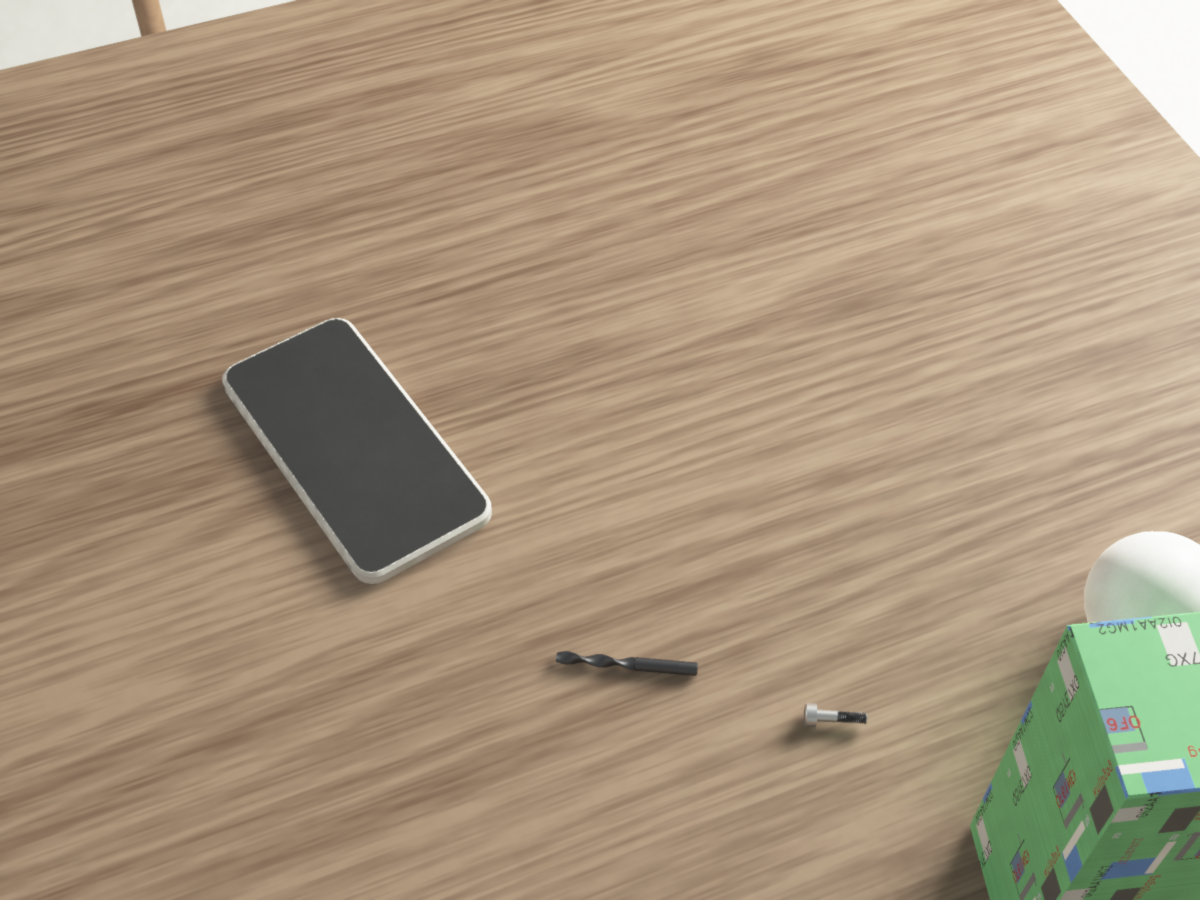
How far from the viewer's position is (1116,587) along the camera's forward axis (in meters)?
0.652

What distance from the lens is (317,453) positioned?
733 millimetres

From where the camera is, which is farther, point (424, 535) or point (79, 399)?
point (79, 399)

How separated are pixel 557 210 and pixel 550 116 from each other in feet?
0.238

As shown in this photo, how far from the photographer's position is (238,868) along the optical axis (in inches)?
24.54

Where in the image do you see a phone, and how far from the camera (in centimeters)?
[356,450], 73.4 centimeters

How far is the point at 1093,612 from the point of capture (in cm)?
66.1

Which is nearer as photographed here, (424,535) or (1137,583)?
(1137,583)

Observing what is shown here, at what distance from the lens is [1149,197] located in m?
0.852

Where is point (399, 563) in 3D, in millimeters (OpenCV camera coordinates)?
(-87, 49, 699)

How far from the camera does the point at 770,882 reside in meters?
0.623

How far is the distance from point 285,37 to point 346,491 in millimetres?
329

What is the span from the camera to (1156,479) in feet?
2.434

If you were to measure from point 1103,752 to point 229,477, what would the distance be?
411 millimetres

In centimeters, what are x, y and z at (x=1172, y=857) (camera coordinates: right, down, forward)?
(18.6, 13.2, 52.2)

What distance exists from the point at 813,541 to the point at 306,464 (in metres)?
0.231

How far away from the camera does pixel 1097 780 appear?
19.65 inches

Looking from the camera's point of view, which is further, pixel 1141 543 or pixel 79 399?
pixel 79 399
